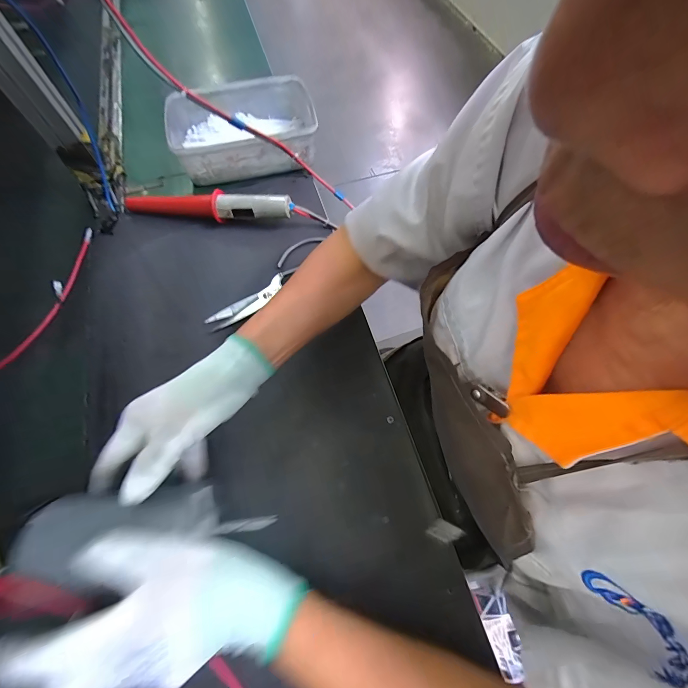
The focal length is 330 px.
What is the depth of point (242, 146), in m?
0.492
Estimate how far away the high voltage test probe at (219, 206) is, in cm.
47.7
